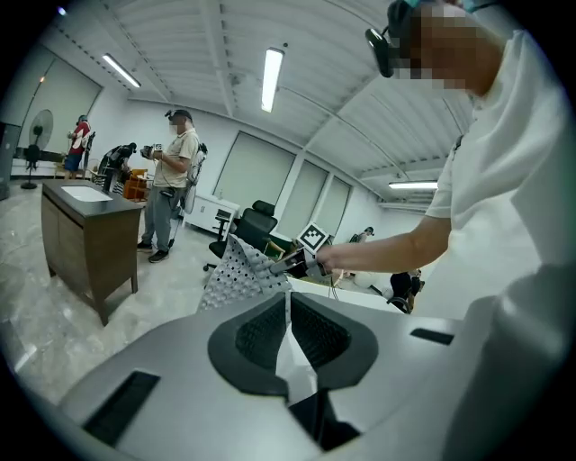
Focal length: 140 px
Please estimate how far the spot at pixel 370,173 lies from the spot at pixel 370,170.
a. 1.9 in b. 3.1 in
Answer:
b.
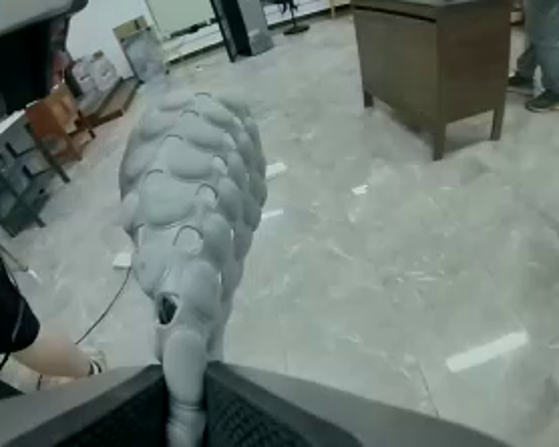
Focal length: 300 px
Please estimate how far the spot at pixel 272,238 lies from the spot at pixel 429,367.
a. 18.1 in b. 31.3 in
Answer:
b.
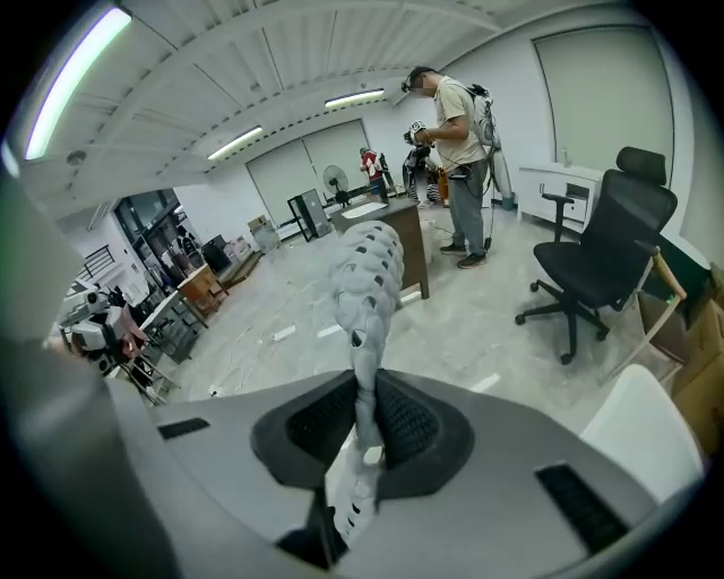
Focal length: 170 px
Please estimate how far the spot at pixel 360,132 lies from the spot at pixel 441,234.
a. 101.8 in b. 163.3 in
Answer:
b.
